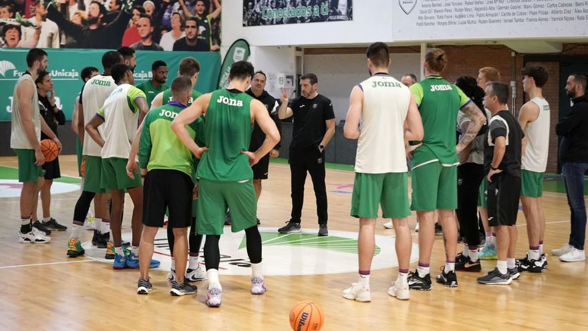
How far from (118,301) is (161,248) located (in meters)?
4.24

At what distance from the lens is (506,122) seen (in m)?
13.3

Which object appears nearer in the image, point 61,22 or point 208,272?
point 208,272

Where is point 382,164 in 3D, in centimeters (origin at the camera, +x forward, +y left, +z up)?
(1212, -69, 1)

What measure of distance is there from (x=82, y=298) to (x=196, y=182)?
4.45 ft

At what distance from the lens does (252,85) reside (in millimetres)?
18406

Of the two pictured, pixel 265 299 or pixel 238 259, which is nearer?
pixel 265 299

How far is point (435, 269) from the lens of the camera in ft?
48.0

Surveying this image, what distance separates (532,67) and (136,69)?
26.7 meters

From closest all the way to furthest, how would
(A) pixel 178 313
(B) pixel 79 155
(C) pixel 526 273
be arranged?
1. (A) pixel 178 313
2. (C) pixel 526 273
3. (B) pixel 79 155

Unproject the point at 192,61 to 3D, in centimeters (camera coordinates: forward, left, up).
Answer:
(1292, 84, 85)

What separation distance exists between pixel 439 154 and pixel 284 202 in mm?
11096

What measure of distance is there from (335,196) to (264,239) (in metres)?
7.86

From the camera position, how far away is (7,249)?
52.6 ft

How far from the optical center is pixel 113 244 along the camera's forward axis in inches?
590

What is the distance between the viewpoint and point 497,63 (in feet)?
117

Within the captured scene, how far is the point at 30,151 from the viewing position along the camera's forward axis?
16.7 metres

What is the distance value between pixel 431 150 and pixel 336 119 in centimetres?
2800

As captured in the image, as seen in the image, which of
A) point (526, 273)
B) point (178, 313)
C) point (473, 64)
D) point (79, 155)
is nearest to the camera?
point (178, 313)

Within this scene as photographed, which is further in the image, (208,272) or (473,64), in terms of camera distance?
(473,64)

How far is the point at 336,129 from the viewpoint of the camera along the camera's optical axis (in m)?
37.9

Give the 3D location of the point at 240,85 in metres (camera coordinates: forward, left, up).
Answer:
(11.96, 0.41, 0.61)

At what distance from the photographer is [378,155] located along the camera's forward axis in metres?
12.1
